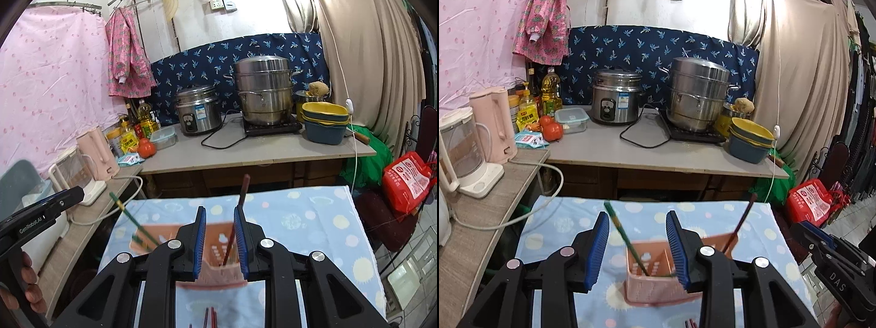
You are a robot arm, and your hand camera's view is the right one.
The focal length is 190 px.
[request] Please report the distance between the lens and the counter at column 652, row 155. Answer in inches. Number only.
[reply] 27.7
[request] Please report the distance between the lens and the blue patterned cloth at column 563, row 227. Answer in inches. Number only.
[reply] 16.8
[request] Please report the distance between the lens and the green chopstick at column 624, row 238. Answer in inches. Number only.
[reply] 9.5
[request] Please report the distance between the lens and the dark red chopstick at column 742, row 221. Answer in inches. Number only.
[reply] 10.6
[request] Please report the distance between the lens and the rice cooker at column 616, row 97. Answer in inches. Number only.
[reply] 31.7
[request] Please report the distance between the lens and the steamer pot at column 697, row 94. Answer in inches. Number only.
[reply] 28.3
